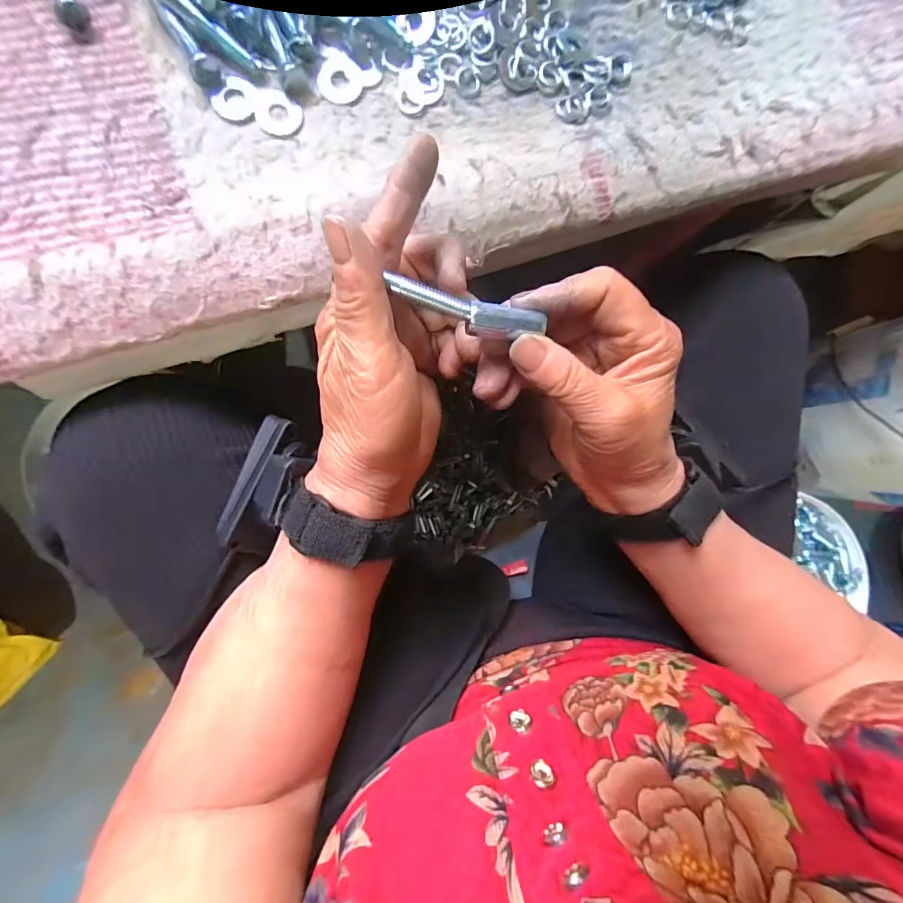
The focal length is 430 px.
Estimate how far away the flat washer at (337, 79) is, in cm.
21.0
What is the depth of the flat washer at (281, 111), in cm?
20.5
